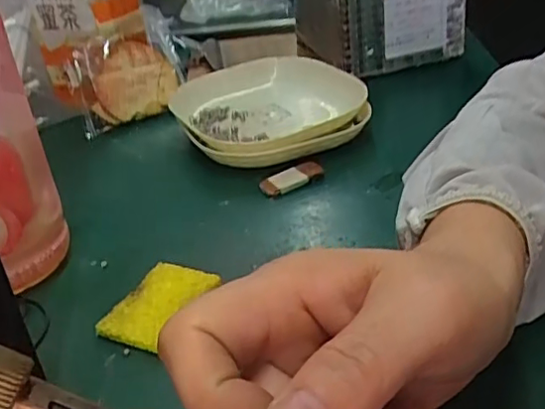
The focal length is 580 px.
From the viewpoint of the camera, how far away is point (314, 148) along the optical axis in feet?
1.38

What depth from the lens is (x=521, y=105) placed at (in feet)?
0.98

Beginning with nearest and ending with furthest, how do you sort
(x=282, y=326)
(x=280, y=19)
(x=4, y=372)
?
(x=4, y=372)
(x=282, y=326)
(x=280, y=19)

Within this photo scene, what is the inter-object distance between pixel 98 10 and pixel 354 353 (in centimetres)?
41.1

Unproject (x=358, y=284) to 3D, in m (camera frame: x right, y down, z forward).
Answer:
(0.025, 0.023, 0.169)

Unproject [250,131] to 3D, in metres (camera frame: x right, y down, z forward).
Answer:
(-0.017, -0.056, 0.447)

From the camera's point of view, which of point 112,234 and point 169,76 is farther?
point 169,76

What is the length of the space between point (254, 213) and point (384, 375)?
239mm

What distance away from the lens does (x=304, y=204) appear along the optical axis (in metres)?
0.38

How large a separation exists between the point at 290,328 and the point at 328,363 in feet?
0.07

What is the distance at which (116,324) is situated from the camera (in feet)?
0.92

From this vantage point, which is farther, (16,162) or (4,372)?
(16,162)

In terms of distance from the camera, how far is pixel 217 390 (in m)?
0.15

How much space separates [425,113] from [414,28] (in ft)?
0.30

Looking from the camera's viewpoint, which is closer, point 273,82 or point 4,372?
point 4,372

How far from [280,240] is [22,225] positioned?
14.2cm

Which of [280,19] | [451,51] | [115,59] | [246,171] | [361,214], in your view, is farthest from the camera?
[280,19]

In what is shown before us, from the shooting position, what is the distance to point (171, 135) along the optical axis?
500 mm

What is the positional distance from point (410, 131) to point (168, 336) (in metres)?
0.48

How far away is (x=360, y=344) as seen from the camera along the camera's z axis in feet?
0.48

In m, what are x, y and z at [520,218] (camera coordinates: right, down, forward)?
(0.100, 0.006, 0.234)

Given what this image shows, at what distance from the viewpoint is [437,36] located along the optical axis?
1.873 feet

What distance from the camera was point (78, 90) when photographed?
0.51 metres
